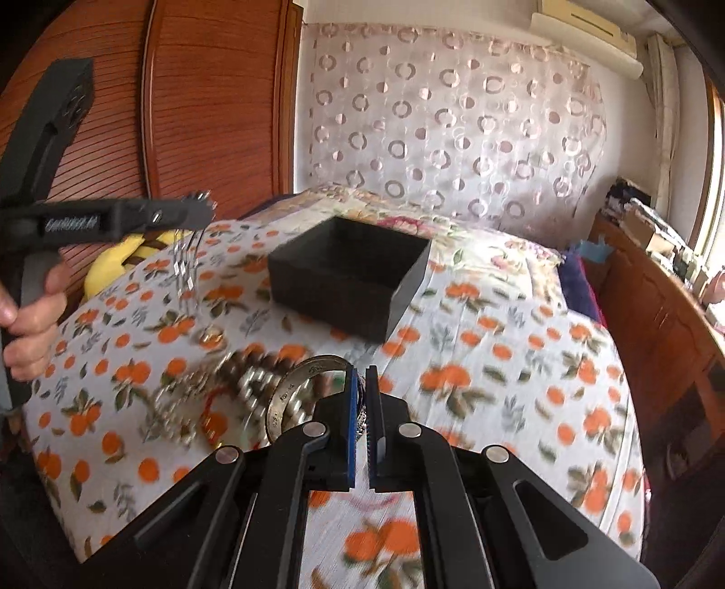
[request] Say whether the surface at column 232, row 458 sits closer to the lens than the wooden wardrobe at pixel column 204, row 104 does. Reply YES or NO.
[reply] YES
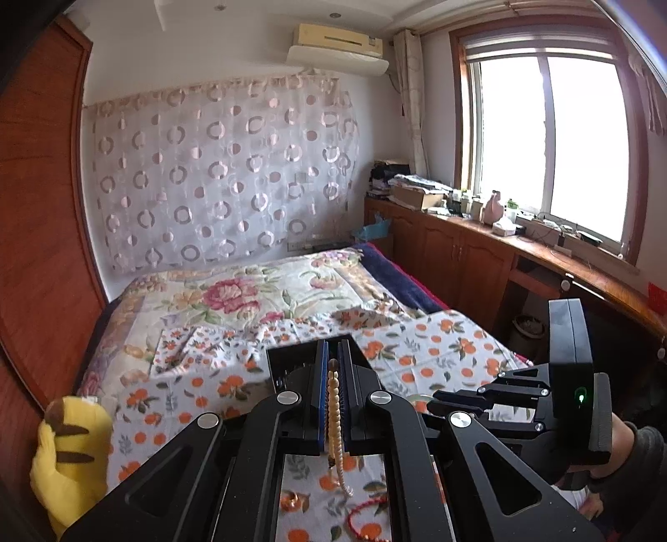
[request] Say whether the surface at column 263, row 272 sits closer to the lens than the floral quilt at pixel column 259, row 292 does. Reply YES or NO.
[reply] NO
